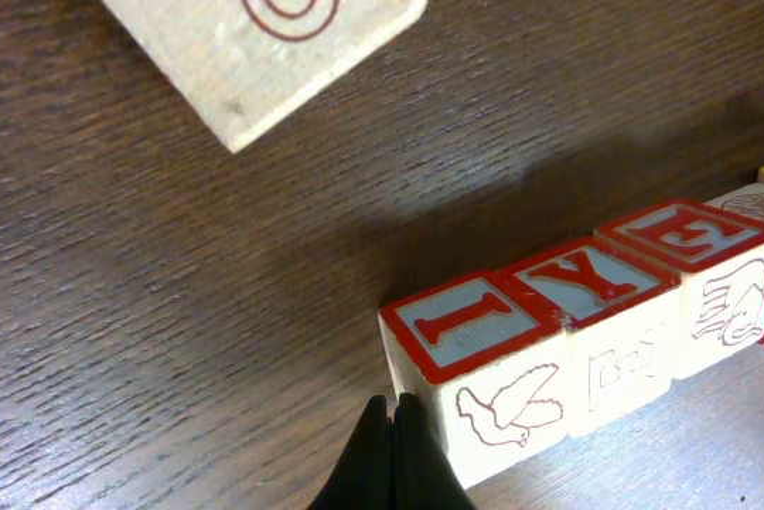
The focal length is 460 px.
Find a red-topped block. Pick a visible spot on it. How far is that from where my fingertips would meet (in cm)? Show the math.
Where the fingertips would meet: at (392, 418), depth ≈ 9.5 cm
Red-topped block: at (712, 245), depth ≈ 10.2 cm
Ahead = object depth - fingertip depth = 10.2 - 9.5 = 0.7 cm
Right of the fingertips ≈ 7.1 cm
Down from the fingertips ≈ -3.6 cm
Total distance = √(ahead² + right² + down²) = √(0.7² + 7.1² + (-3.6)²) = 8.0 cm
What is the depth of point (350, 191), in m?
0.09
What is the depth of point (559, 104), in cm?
10.3
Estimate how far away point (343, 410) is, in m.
0.11
